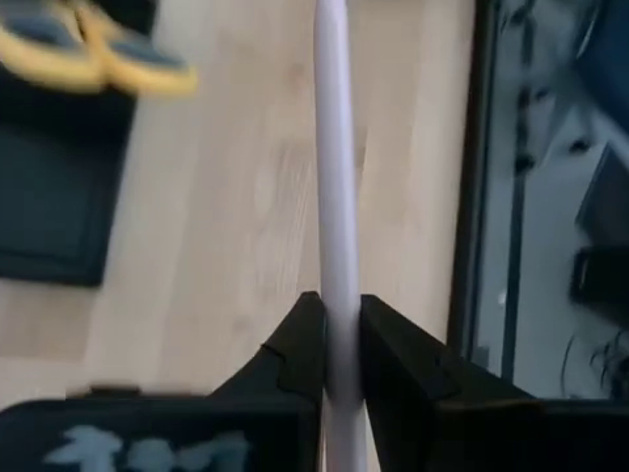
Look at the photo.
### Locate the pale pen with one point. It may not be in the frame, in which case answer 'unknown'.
column 337, row 197

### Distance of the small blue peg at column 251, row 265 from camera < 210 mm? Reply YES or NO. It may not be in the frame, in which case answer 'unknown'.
unknown

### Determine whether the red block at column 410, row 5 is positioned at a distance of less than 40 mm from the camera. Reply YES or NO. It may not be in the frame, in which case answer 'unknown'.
unknown

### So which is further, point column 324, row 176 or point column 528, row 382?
point column 528, row 382

